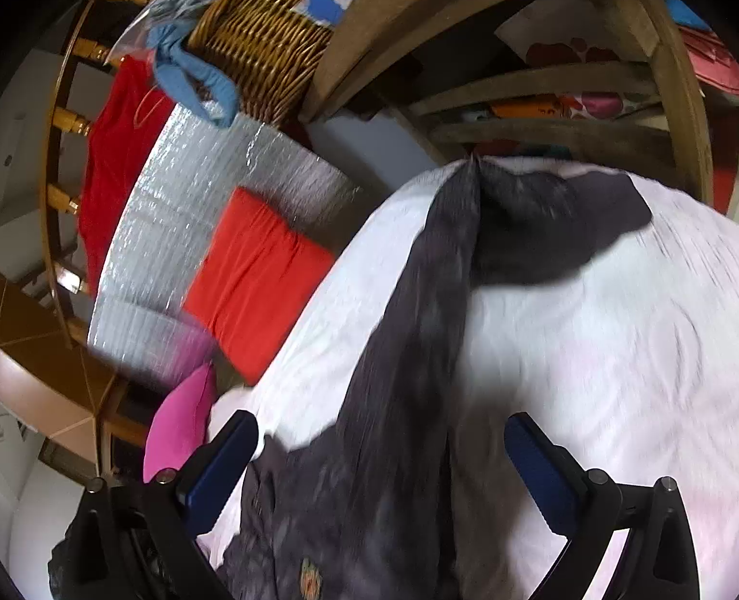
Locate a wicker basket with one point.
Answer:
[263,48]

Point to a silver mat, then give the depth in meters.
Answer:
(181, 217), 0.712 meters

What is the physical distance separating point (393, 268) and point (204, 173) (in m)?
0.642

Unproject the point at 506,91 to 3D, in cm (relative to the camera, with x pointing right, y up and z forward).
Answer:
(23.7, 37.9, 39.0)

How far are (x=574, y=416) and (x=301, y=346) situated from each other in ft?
1.543

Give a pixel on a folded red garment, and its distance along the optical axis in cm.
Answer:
[258,280], 69.2 cm

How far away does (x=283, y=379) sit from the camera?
531mm

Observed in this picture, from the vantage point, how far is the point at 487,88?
0.422 m

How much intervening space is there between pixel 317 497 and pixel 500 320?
24.4cm

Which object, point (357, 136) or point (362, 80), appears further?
point (357, 136)

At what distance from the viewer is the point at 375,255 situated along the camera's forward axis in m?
0.481

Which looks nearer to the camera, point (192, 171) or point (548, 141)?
point (548, 141)

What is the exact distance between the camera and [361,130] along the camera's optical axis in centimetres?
77.0

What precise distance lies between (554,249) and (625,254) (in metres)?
0.071

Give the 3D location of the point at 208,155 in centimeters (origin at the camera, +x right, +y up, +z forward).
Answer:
(-44.2, 40.5, 65.9)

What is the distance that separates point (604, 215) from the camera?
15.9 centimetres

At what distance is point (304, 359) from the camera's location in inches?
19.62

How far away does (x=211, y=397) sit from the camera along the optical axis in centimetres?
72.3

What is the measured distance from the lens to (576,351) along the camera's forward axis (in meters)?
0.163

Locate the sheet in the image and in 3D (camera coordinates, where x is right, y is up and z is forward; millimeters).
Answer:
[615, 347], at (159, -27, 141)

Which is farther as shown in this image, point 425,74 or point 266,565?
point 425,74
